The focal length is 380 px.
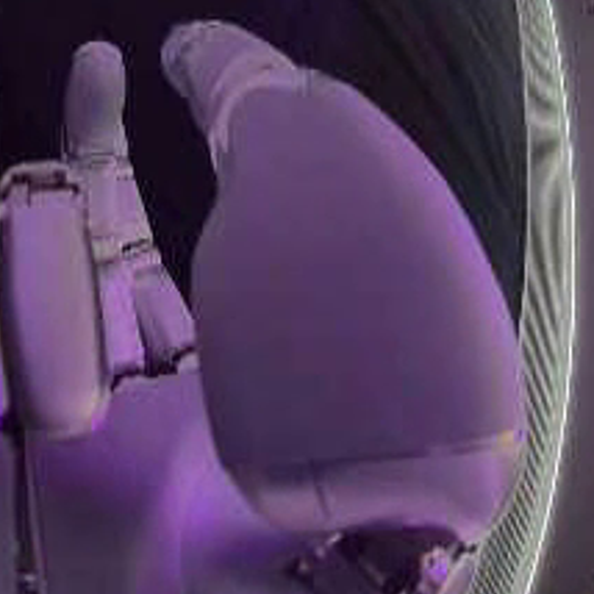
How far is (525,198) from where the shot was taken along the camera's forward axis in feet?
6.567

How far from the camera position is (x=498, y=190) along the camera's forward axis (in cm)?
164.7

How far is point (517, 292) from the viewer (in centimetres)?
184.7

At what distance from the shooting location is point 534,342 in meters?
1.758

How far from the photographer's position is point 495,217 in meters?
1.608

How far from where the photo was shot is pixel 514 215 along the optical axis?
1827 mm

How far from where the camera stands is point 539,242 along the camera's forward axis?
6.184ft

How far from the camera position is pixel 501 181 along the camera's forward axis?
1683 mm

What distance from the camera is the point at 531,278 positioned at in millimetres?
1859
